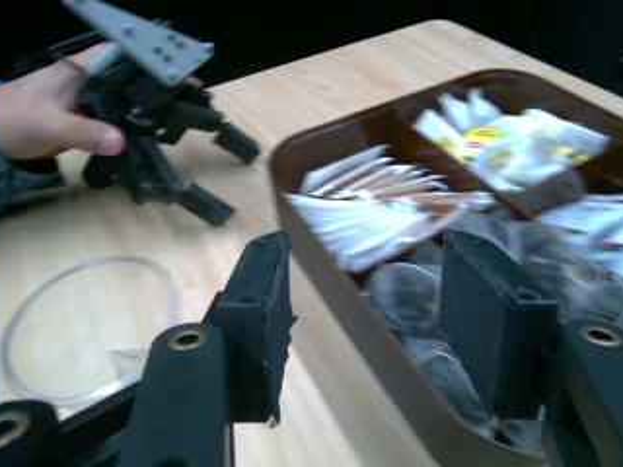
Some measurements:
camera to the cup at (84, 325) distance pls
Use cm. No need to be exact. Format: JSON
=> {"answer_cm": 29}
How far is the cup at (84, 325) from the spot at (121, 53), in cm? No need to be exact. Format: JSON
=> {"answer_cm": 18}
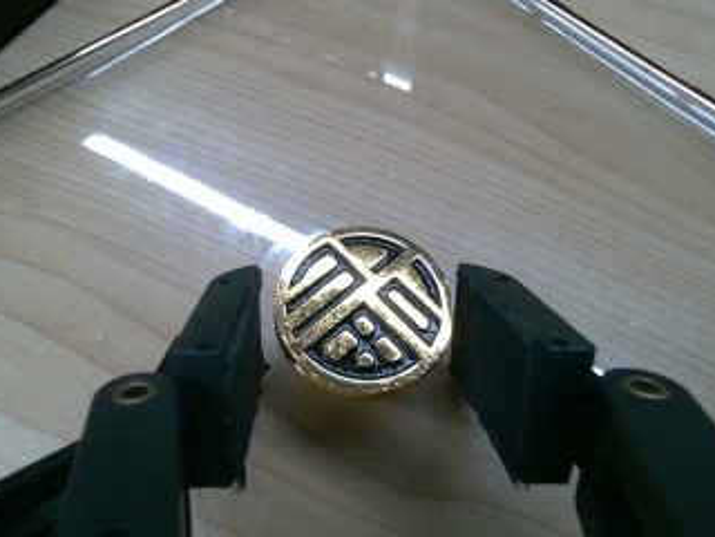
camera to the spot at (10, 159) distance pls
Use cm. No need to be exact. Format: JSON
=> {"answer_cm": 13}
How far is the spot at (182, 229) from the spot at (396, 133), in cm? No need to be exact. Format: JSON
=> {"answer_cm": 7}
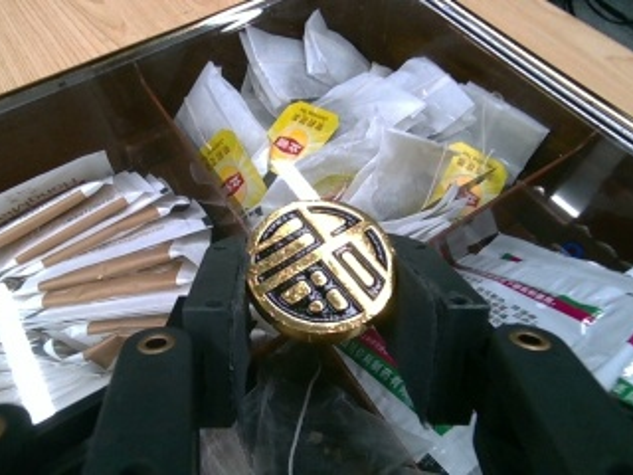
camera to the round gold-and-black knob at (319, 270) distance pls
Use cm. No need to be exact. Format: JSON
=> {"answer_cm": 9}
How far is the spot at (539, 30) from the round gold-and-black knob at (319, 270), in cm? No need to be exact. Format: JSON
=> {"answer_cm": 28}
